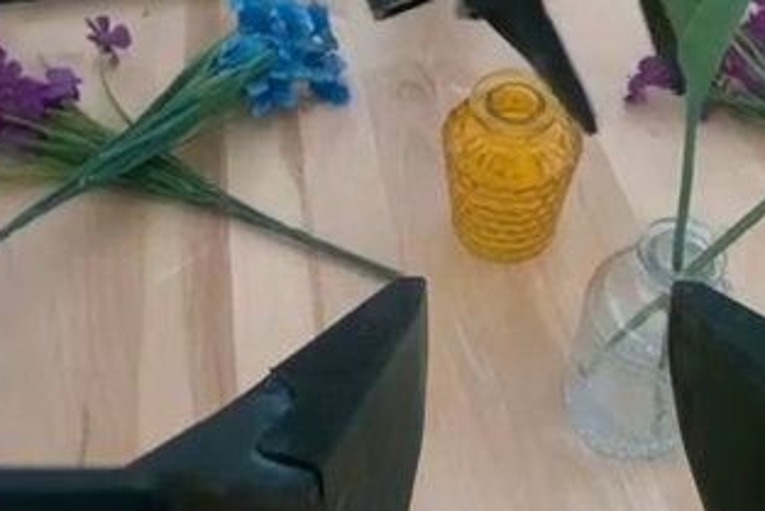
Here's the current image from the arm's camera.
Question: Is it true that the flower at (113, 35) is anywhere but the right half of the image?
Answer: Yes.

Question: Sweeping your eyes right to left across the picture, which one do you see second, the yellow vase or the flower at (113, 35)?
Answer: The flower.

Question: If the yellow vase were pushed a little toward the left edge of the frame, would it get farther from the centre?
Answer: No.

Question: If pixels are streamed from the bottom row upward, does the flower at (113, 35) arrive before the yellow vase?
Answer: No.

